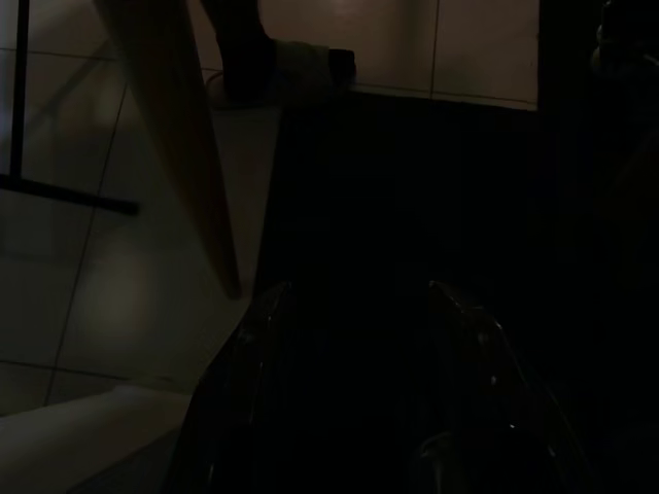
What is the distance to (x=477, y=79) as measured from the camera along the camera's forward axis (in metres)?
0.788

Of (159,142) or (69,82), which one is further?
(69,82)

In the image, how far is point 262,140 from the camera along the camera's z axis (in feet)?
2.509

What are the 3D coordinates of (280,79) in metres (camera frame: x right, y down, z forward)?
(-0.095, -0.305, 0.729)

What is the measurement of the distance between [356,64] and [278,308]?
2.631 ft

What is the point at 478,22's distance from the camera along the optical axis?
2.673ft

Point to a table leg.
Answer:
(175,143)

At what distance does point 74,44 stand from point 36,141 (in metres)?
0.222

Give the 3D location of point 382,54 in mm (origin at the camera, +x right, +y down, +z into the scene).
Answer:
(97, -387, 802)

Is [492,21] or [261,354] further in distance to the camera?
[492,21]

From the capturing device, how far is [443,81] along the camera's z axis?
788 mm

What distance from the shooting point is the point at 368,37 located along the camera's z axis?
811 mm

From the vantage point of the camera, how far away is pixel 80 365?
68.4 centimetres

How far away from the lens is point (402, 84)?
2.583 ft

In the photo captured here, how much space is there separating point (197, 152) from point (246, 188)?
40.9cm

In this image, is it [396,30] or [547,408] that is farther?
[396,30]

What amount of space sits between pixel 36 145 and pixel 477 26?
90.5cm

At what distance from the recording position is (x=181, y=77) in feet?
0.905
